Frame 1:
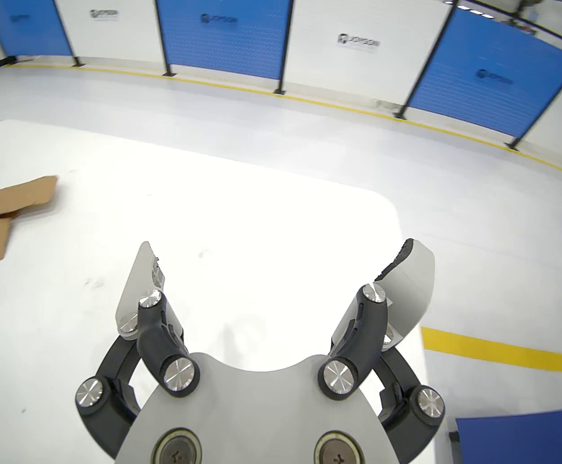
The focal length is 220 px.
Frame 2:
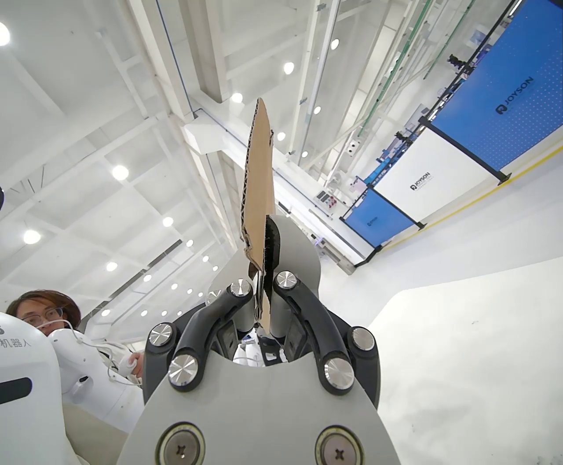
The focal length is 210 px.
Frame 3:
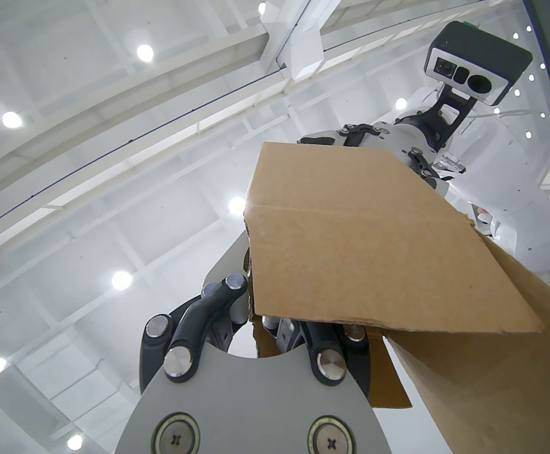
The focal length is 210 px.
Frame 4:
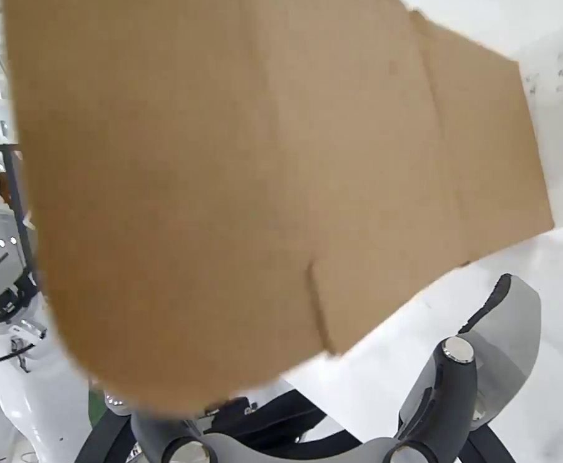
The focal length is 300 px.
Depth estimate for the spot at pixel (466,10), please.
14 cm
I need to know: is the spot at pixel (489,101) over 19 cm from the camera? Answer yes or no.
no
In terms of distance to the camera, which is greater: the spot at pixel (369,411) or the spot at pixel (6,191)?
the spot at pixel (6,191)
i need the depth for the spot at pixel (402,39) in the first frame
196 cm
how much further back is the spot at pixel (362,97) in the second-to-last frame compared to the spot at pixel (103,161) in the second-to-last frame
102 cm
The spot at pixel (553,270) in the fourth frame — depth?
12 cm
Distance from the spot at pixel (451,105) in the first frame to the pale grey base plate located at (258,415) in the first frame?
332 cm
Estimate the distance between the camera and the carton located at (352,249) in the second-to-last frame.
8 cm
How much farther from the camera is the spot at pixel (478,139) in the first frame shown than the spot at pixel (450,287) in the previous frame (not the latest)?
247 cm
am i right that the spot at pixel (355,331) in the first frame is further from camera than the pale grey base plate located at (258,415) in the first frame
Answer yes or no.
yes
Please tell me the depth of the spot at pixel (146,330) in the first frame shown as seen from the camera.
7 cm
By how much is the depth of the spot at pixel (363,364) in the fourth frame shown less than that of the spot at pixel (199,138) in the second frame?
275 cm
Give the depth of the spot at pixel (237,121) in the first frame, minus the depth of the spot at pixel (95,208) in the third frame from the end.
-122 cm
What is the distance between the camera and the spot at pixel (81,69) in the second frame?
216 cm
